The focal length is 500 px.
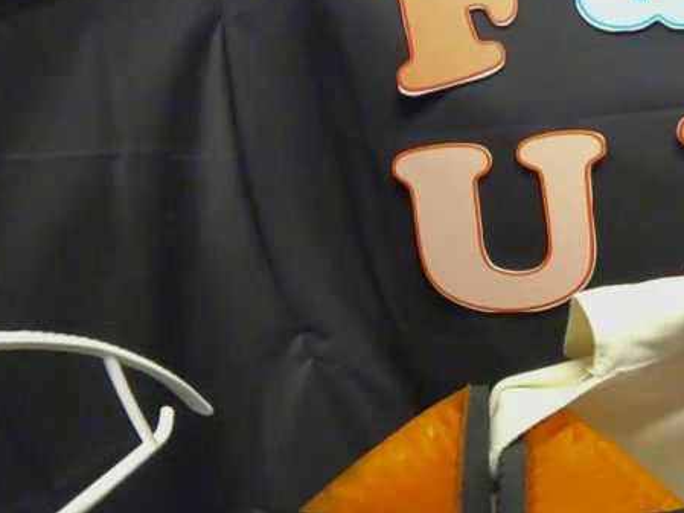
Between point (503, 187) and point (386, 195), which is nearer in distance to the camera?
point (503, 187)

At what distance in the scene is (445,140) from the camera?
74.9 centimetres

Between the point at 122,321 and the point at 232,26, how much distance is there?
0.644 metres

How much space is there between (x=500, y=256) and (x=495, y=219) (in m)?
0.069

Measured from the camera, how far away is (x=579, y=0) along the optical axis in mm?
604

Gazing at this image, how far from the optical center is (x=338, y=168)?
87.2 cm

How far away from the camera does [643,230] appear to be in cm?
63.3

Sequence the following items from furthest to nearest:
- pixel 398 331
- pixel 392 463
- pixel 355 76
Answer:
pixel 398 331 → pixel 355 76 → pixel 392 463

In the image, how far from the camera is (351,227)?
893 millimetres

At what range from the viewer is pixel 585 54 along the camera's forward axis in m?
0.616

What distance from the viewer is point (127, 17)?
628mm

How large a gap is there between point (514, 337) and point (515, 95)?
0.463 metres

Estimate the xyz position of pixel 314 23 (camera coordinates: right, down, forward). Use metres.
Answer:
(-0.075, -0.481, 0.815)

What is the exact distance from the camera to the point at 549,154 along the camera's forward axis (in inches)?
26.44

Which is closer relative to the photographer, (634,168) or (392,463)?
(392,463)

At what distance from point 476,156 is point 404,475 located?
0.698 m

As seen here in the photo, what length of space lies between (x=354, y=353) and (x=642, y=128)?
677 mm

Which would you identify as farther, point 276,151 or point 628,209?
point 276,151

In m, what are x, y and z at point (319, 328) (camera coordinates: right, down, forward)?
(-0.047, 0.150, 0.898)

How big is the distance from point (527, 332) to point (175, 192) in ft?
2.037

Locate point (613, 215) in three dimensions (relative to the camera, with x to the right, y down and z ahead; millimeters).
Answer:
(406, -61, 650)

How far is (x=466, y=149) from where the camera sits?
73.1cm

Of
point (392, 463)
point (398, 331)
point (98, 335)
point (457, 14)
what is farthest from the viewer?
point (398, 331)
